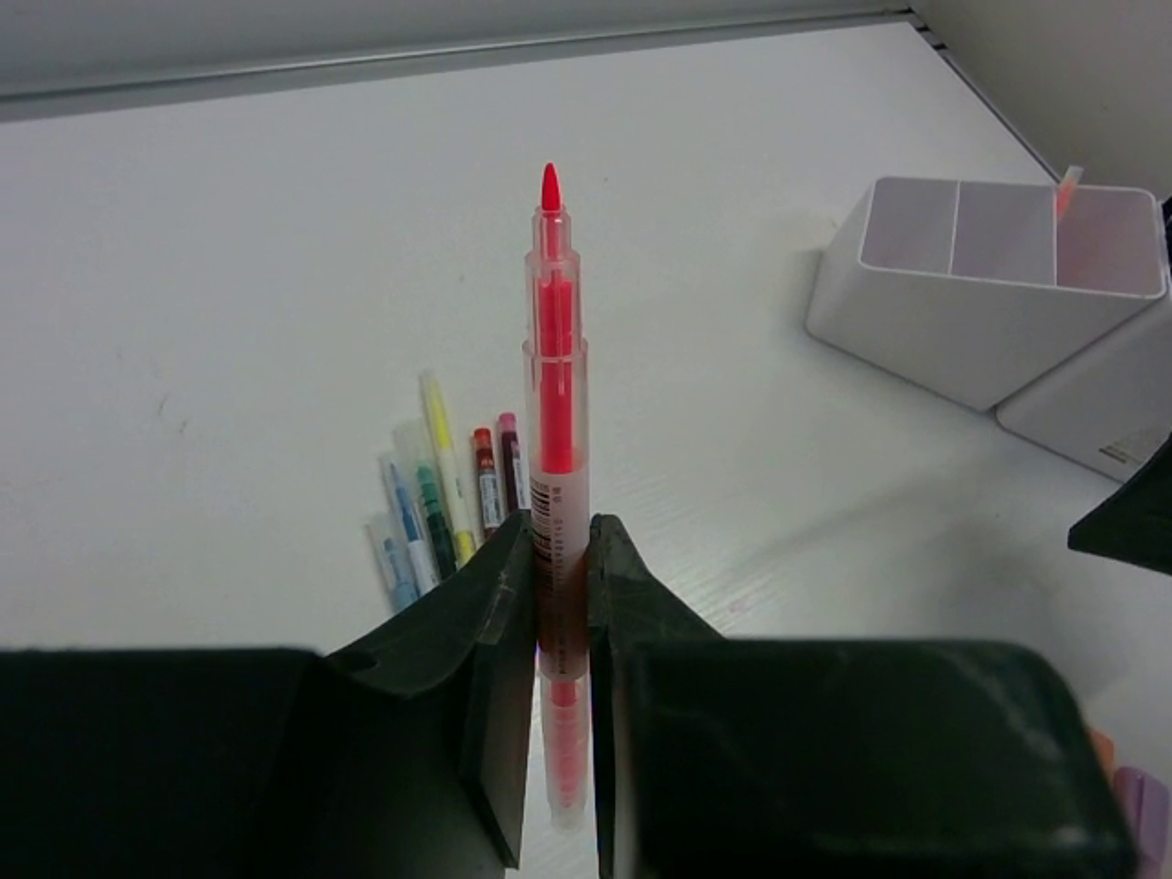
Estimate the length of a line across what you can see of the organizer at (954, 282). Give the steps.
True size ≈ 14.5 cm
Edges: (982, 409), (992, 184)
Size in pixels = sqrt((992 - 982)^2 + (409 - 184)^2) = 225 px
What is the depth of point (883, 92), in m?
0.649
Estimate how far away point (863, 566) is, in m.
0.411
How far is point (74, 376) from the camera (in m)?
0.356
